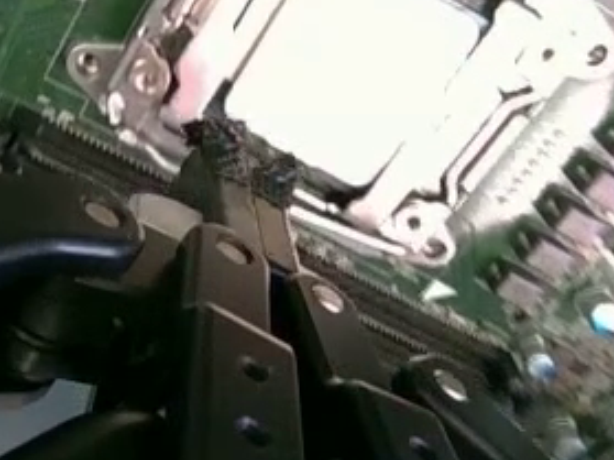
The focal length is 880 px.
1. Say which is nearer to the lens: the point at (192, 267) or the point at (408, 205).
point at (192, 267)
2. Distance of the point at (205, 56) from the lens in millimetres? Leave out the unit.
181
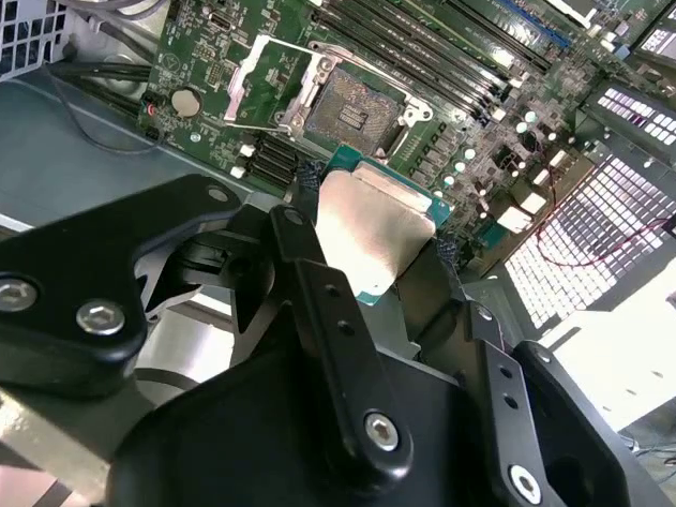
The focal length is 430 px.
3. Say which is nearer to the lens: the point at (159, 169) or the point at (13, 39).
point at (13, 39)
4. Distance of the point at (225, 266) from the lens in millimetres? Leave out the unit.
108
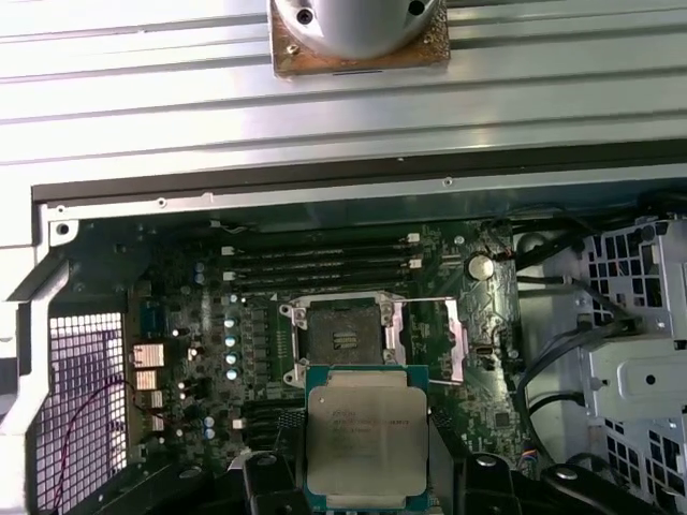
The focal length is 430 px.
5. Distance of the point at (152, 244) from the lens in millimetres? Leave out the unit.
311
